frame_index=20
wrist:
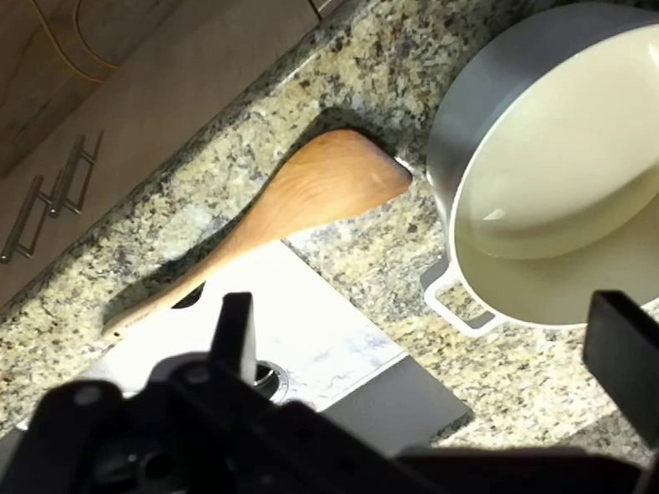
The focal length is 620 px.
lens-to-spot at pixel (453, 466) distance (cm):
9.5
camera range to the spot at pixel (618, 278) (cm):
53.8
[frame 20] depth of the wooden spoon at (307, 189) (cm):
51.4
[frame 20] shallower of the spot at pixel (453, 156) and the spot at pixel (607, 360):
spot at pixel (607, 360)
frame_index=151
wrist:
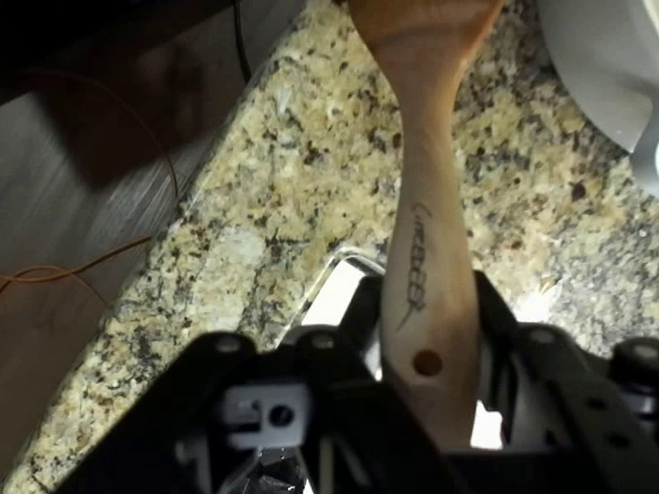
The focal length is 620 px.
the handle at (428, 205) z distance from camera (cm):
15.6
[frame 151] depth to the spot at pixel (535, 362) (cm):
12.4
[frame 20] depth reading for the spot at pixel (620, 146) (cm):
53.6
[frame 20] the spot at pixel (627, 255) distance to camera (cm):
54.7
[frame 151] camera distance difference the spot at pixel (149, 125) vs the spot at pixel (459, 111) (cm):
79.8
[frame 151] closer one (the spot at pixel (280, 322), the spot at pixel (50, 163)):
spot at pixel (280, 322)
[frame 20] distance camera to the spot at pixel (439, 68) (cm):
48.1
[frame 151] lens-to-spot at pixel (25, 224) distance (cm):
112.8
